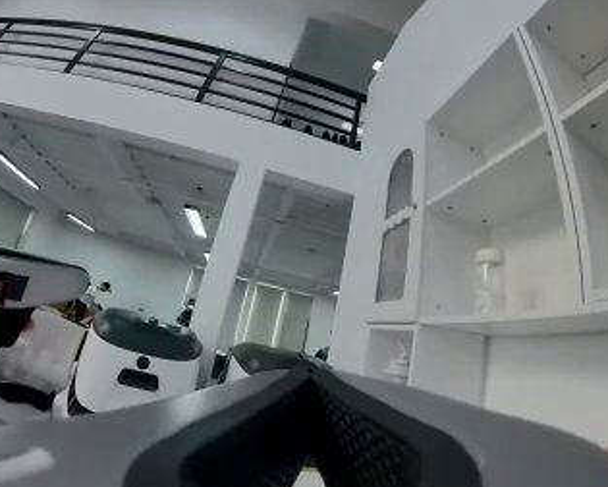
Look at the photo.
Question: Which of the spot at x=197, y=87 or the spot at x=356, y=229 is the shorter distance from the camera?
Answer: The spot at x=356, y=229

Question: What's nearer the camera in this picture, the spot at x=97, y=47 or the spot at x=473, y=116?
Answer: The spot at x=473, y=116

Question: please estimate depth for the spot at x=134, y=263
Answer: Roughly 5.67 m

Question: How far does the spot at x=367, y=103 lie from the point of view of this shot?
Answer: Roughly 2.62 m

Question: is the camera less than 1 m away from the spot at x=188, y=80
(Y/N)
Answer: N

